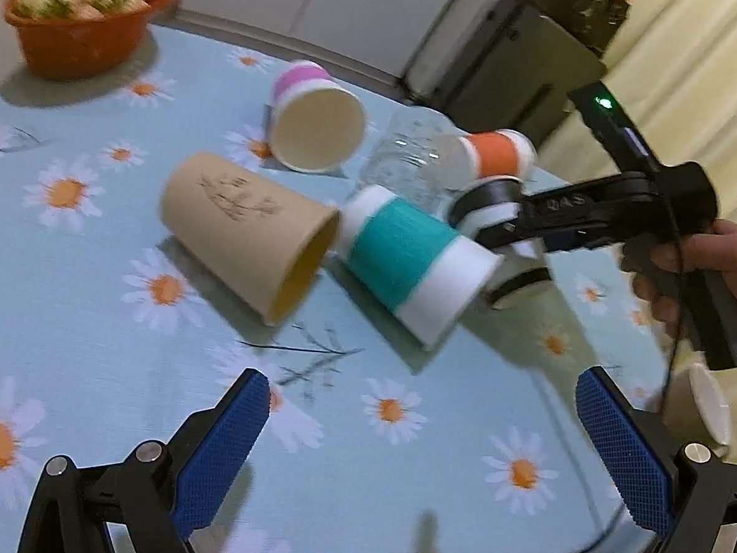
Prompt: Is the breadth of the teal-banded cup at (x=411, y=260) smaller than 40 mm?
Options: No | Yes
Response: No

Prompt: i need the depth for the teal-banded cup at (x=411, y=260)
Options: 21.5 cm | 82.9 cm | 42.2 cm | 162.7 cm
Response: 21.5 cm

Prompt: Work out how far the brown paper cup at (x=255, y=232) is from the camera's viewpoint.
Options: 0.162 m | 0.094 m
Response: 0.162 m

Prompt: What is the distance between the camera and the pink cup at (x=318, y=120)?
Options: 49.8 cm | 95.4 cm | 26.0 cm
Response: 26.0 cm

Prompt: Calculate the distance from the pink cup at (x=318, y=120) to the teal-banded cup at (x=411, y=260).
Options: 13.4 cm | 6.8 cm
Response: 13.4 cm

